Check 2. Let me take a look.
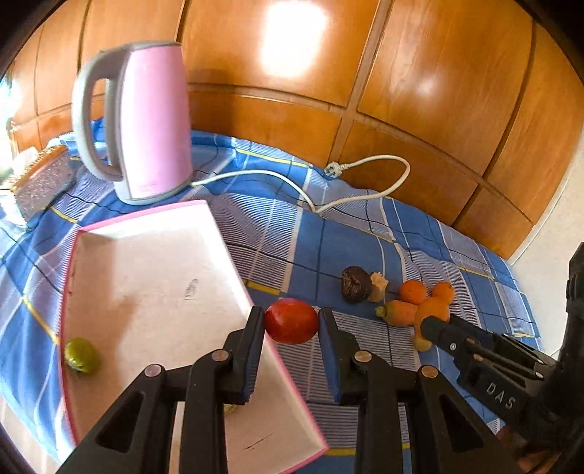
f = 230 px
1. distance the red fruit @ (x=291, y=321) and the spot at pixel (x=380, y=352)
15.7cm
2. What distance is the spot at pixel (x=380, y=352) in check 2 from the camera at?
21.2cm
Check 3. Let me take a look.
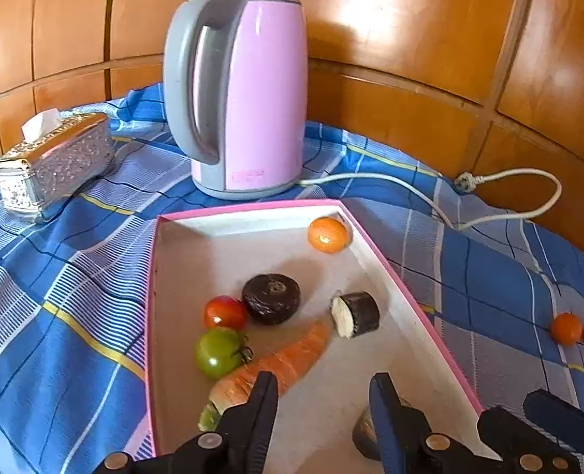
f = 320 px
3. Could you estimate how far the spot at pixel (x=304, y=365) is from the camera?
18.0cm
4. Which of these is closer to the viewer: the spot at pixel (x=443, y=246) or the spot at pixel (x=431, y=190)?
the spot at pixel (x=443, y=246)
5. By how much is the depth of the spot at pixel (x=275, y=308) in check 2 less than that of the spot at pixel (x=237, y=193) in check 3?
24.1cm
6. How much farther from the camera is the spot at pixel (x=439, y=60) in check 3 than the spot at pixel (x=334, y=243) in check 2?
8.9cm
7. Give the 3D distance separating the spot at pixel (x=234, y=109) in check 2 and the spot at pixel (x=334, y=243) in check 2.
33.4cm
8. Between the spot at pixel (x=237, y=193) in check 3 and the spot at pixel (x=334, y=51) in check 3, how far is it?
29.0cm
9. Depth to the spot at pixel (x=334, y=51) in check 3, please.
44.4cm
